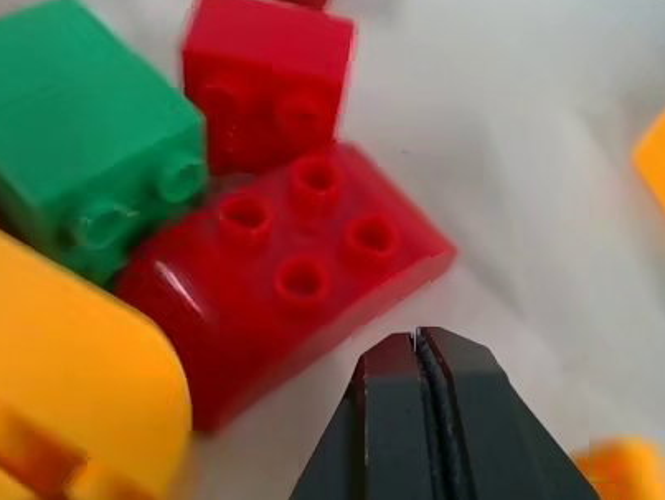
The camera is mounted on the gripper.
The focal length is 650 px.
Depth reading at the red brick at [281, 274]? -> 107mm
How much farther from the viewer is the spot at [221, 124] than the green block at [56, 109]? -> 22mm
camera to the spot at [484, 25] distance pls -> 186mm
